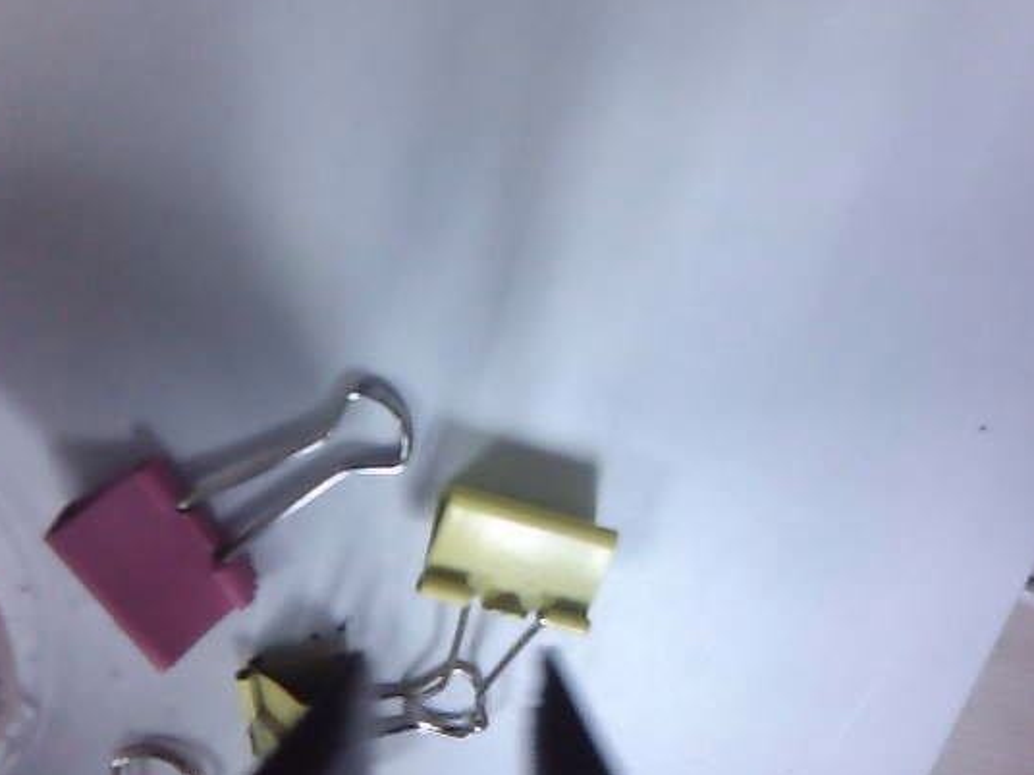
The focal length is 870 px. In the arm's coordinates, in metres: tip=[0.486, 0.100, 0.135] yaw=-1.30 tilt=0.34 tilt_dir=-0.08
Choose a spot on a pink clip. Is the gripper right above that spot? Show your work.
Pink clip: pixel (155, 561)
Spot straight below the gripper: (456, 531)
Gap right in the image: about -0.042 m
Gap up in the image: about -0.005 m
Image right, in the arm's axes = (cos(yaw), sin(yaw)) = (cos(-1.30), sin(-1.30)) = (0.267, -0.964)
Image up, in the arm's axes = (-sin(yaw), cos(yaw)) = (0.964, 0.267)
Move = gap right * image right + gap up * image up = -0.042 * (0.267, -0.964) + (-0.005) * (0.964, 0.267) = (-0.016, 0.039) m
Target = tip + move = (0.486, 0.100) + (-0.016, 0.039) = (0.470, 0.139) m
Length of the move = sqrt((-0.016)^2 + 0.039^2) = 0.042 m
Lined up (within 0.02 m)? 0.042 >= 0.02, so no
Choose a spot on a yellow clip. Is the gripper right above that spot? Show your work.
Yellow clip: pixel (517, 558)
Spot straight below the gripper: (456, 531)
Gap right in the image: about 0.009 m
Gap up in the image: about -0.006 m
Image right, in the arm's axes = (cos(yaw), sin(yaw)) = (cos(-1.30), sin(-1.30)) = (0.267, -0.964)
Image up, in the arm's axes = (-sin(yaw), cos(yaw)) = (0.964, 0.267)
Move = gap right * image right + gap up * image up = 0.009 * (0.267, -0.964) + (-0.006) * (0.964, 0.267) = (-0.003, -0.010) m
Target = tip + move = (0.486, 0.100) + (-0.003, -0.010) = (0.483, 0.090) m
Length of the move = sqrt((-0.003)^2 + (-0.010)^2) = 0.010 m
Lined up (within 0.02 m)? 0.010 < 0.02, so yes
